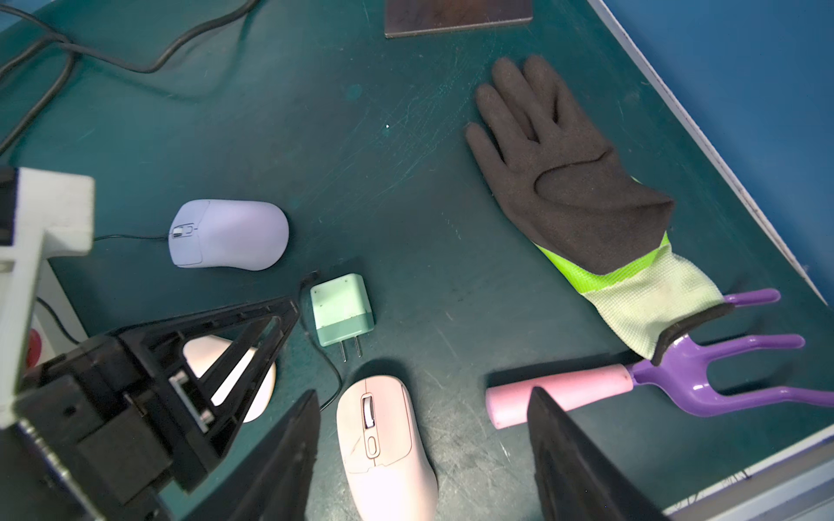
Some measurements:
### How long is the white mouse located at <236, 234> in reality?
10.6 centimeters

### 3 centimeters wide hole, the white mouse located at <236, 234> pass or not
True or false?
false

